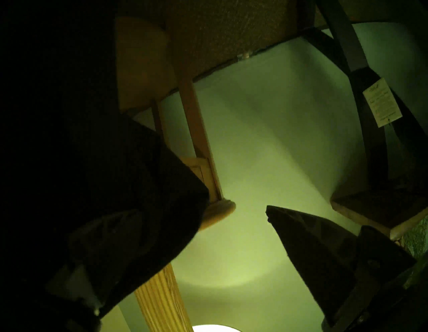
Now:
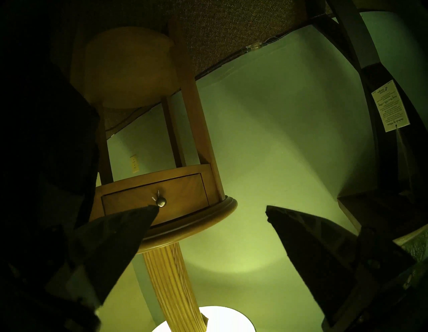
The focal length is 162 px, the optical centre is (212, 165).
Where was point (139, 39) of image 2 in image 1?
[137, 32]
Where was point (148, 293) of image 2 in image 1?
[130, 313]
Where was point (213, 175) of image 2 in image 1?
[212, 171]
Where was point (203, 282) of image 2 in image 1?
[192, 300]
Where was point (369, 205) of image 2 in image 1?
[366, 202]
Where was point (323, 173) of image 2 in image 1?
[315, 176]
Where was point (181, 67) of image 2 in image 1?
[178, 63]
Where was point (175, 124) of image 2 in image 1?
[165, 127]
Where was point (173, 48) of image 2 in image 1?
[170, 46]
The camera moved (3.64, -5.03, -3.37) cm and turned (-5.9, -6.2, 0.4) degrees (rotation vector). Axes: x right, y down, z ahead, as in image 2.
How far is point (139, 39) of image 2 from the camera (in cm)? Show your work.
Same point in image 1: (137, 32)
Lens distortion: too large to triangulate
Estimated depth: about 39.8 cm
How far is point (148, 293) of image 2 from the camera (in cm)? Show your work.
Same point in image 1: (130, 313)
Lens distortion: too large to triangulate
Estimated depth: about 111.0 cm
